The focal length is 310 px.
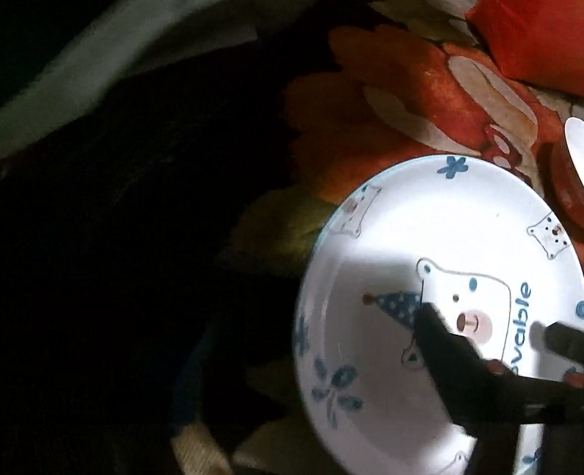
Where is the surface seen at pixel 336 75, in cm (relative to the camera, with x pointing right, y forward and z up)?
(3.2, 20.5, 12.3)

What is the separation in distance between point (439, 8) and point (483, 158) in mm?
253

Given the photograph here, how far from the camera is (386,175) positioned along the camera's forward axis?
0.136m

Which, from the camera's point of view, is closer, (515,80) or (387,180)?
(387,180)

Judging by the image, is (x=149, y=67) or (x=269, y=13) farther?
(x=269, y=13)

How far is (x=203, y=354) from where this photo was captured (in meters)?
0.142

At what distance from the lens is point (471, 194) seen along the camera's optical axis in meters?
0.159

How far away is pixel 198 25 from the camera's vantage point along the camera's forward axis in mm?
197

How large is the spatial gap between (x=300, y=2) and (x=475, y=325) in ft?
1.015

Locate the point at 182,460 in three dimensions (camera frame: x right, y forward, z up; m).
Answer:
(-0.061, 0.120, -0.116)

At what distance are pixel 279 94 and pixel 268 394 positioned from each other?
0.607ft

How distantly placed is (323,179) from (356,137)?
0.041 m

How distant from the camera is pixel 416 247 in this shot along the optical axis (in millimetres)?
157

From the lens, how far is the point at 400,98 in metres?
0.206

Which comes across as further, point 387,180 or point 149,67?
point 149,67

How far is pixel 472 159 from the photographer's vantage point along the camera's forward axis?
0.148m

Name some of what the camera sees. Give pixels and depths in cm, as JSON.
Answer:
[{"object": "white plate", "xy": [425, 233], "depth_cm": 15.9}, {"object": "flowered tablecloth", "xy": [400, 84], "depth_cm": 21.1}]

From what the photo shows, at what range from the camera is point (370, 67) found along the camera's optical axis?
0.214m
